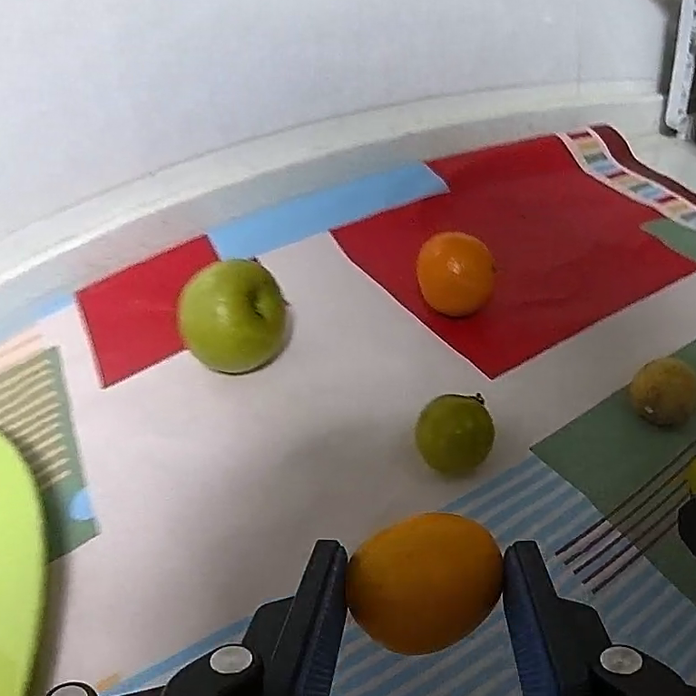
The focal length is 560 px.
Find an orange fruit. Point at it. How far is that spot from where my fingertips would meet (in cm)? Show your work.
Where the fingertips would meet: pixel (423, 559), depth ≈ 13.1 cm
Orange fruit: pixel (454, 262), depth ≈ 24.9 cm
Forward = object depth - fingertip depth = 24.9 - 13.1 = 11.8 cm
Right of the fingertips ≈ 1.4 cm
Down from the fingertips ≈ -10.4 cm
Straight-line distance = sqrt(forward^2 + right^2 + down^2) = sqrt(11.8^2 + 1.4^2 + (-10.4)^2) = 15.8 cm
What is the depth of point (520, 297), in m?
0.281
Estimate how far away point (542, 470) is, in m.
0.204
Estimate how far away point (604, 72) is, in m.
0.443
